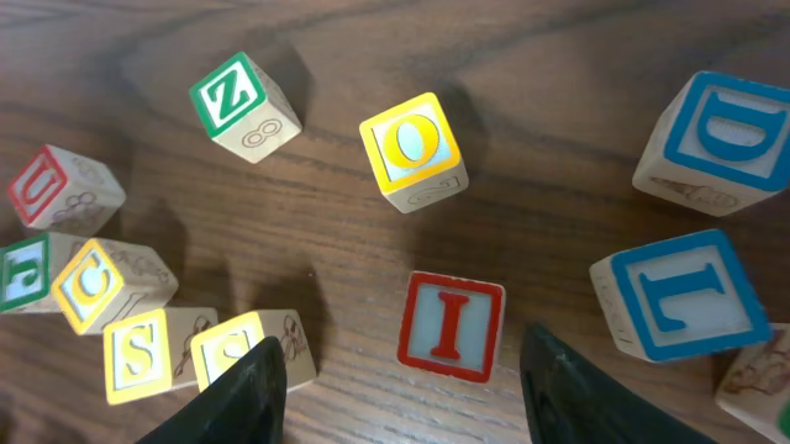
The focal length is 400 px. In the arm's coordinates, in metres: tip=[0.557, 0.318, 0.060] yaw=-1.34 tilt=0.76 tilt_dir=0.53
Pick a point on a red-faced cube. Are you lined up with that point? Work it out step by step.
Red-faced cube: at (451, 327)
Where the gripper would land if lowered vertically: (416, 360)
Error right in the picture: about 0.011 m
Error up in the picture: about 0.010 m
Picture right, in the arm's axes = (cos(yaw), sin(yaw)) = (cos(-1.34), sin(-1.34)) = (0.229, -0.973)
Picture up, in the arm's axes = (-sin(yaw), cos(yaw)) = (0.973, 0.229)
Move = error right * picture right + error up * picture up = 0.011 * (0.229, -0.973) + 0.010 * (0.973, 0.229) = (0.012, -0.008) m
Target = tip + move = (0.557, 0.318) + (0.012, -0.008) = (0.569, 0.310) m
Distance to move = sqrt(0.012^2 + (-0.008)^2) = 0.014 m
Lined up (within 0.02 m)? 0.014 < 0.02, so yes
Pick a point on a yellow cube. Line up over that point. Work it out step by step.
Yellow cube: at (149, 369)
Where the gripper would land if lowered vertically: (416, 360)
Error right in the picture: about -0.101 m
Error up in the picture: about -0.006 m
Picture right, in the arm's axes = (cos(yaw), sin(yaw)) = (cos(-1.34), sin(-1.34)) = (0.229, -0.973)
Picture up, in the arm's axes = (-sin(yaw), cos(yaw)) = (0.973, 0.229)
Move = error right * picture right + error up * picture up = -0.101 * (0.229, -0.973) + (-0.006) * (0.973, 0.229) = (-0.029, 0.097) m
Target = tip + move = (0.557, 0.318) + (-0.029, 0.097) = (0.528, 0.415) m
Distance to move = sqrt((-0.029)^2 + 0.097^2) = 0.101 m
Lined up already (within 0.02 m)? 0.101 >= 0.02, so no
